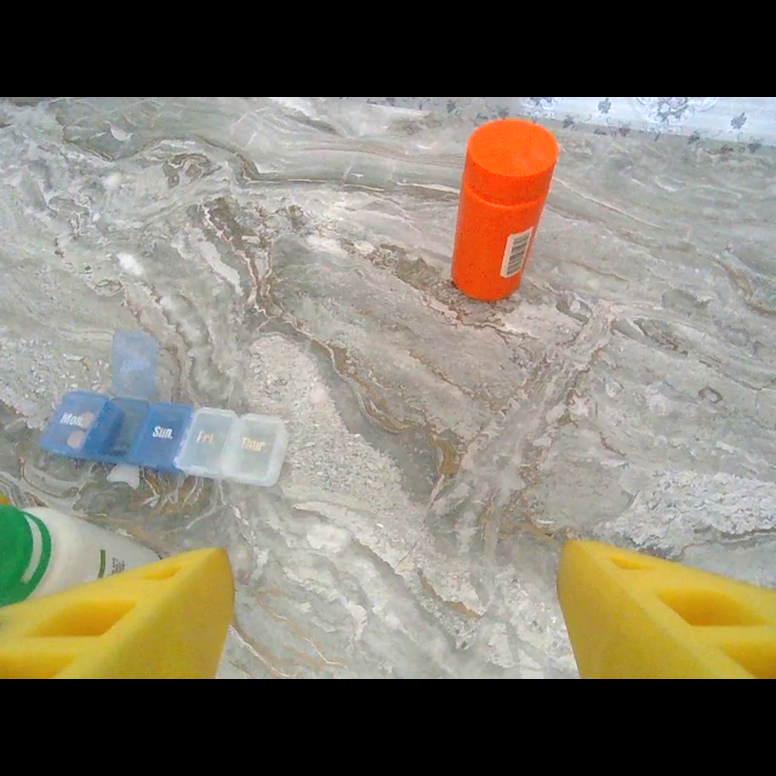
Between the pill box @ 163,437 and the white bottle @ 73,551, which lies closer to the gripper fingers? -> white bottle
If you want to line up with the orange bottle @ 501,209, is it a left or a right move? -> right
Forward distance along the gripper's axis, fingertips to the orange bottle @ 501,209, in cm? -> 22.1
